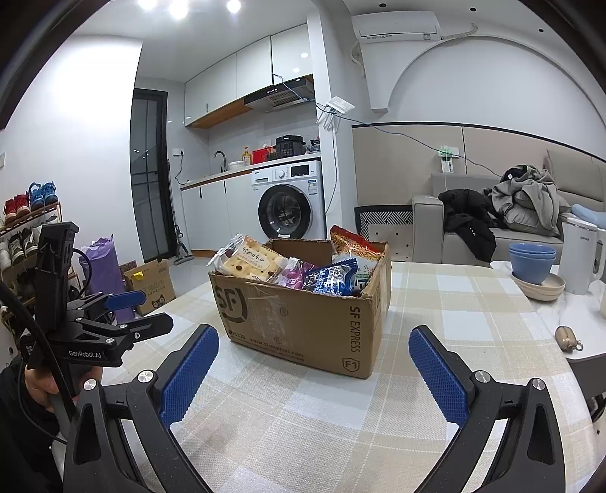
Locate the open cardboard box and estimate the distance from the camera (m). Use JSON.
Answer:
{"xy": [303, 326], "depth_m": 0.221}

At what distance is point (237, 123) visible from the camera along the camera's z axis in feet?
7.46

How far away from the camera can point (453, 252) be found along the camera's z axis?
1.20 m

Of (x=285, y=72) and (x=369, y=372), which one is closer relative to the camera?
(x=369, y=372)

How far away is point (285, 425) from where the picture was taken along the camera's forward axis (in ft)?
0.55

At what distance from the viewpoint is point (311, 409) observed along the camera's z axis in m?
0.19

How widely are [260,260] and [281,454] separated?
0.681ft

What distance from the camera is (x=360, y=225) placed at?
2.13 metres

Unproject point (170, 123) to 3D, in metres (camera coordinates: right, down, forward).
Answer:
(-1.710, -1.663, 2.005)

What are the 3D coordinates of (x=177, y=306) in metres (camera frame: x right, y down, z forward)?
(-0.273, 0.088, 0.404)

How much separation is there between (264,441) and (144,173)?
278.7 centimetres

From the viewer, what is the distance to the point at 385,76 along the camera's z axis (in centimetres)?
169.8

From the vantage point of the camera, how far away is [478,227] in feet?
3.65

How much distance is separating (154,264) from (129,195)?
626 millimetres

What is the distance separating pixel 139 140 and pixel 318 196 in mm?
2113

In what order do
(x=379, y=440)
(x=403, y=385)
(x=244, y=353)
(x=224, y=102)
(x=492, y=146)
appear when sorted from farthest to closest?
(x=224, y=102) → (x=492, y=146) → (x=244, y=353) → (x=403, y=385) → (x=379, y=440)

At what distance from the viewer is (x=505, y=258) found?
105.8 cm

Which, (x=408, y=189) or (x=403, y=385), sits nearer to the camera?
(x=403, y=385)
